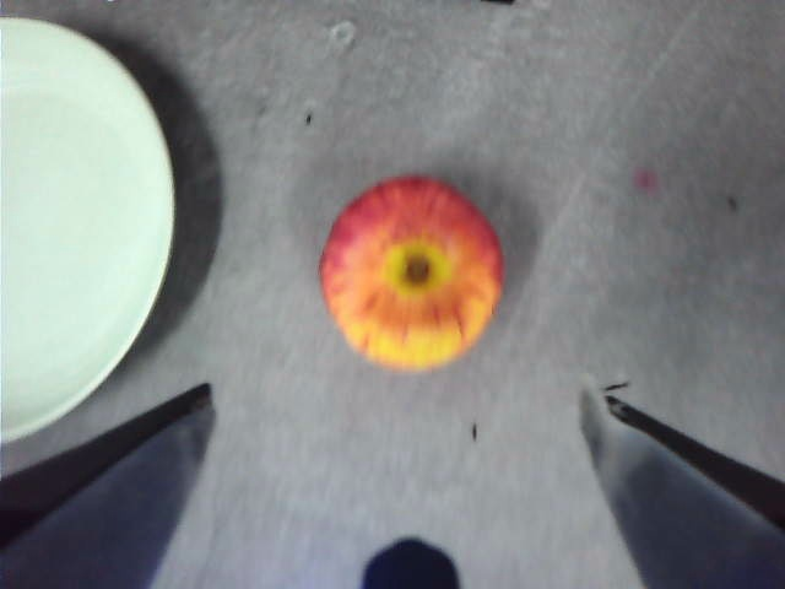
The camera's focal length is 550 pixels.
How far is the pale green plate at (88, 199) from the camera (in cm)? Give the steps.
True size ≈ 16.5 cm
Edge pixels: (87, 39), (87, 395)
Size in pixels = 395 − 39 = 356 px
Distance from the camera = focal length × true size / size in pixels = 550 × 16.5 / 356 = 25.5 cm
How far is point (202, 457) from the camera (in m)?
0.125
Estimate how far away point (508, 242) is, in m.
0.254
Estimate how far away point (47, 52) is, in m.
0.270
